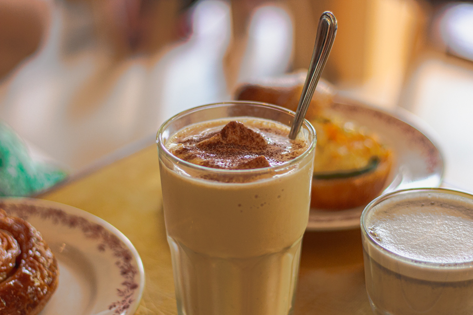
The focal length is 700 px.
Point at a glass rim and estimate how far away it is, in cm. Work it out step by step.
Location: (224, 170)
Endpoints: (156, 138), (315, 140)
Size in the image = √((315 − 156)² + (140 − 138)²) = 159 px
Physical size ≈ 8.7 cm
Depth = focal length × physical size / size in the image = 700 × 8.7 / 159 = 38.3 cm
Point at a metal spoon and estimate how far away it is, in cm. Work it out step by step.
Location: (315, 66)
Endpoints: (292, 139), (331, 12)
Size in the image = √((331 − 292)² + (139 − 12)²) = 133 px
Physical size ≈ 7.3 cm
Depth = focal length × physical size / size in the image = 700 × 7.3 / 133 = 38.4 cm
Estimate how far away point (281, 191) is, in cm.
36.8
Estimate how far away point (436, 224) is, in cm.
40.6
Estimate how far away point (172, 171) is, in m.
0.373
